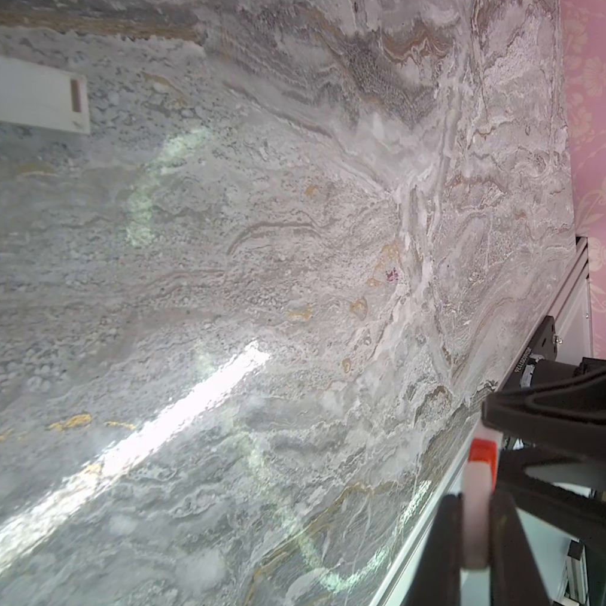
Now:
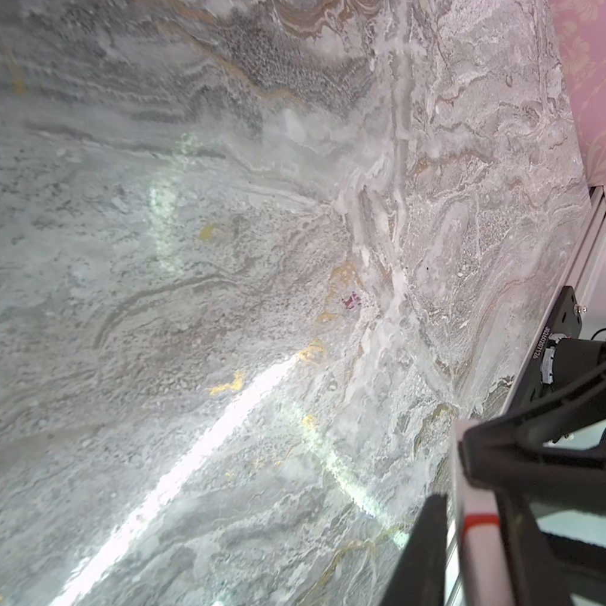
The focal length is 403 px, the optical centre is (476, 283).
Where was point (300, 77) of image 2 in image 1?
[388, 91]
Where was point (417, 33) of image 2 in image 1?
[469, 77]
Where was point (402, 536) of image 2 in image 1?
[394, 494]
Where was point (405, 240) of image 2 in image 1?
[436, 237]
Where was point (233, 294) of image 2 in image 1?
[317, 243]
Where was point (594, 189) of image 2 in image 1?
[580, 239]
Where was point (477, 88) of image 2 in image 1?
[503, 130]
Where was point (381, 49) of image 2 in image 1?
[443, 84]
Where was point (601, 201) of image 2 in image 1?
[584, 251]
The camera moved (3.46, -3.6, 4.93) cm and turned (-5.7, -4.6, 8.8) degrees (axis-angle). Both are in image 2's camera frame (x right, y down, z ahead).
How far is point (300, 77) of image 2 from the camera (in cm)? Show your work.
In image 1: (388, 91)
Lens distortion: small, but non-square pixels can throw off triangulation
Estimated depth ≈ 20.9 cm
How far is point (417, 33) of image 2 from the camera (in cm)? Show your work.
In image 1: (469, 77)
Lens distortion: small, but non-square pixels can throw off triangulation
Estimated depth ≈ 28.3 cm
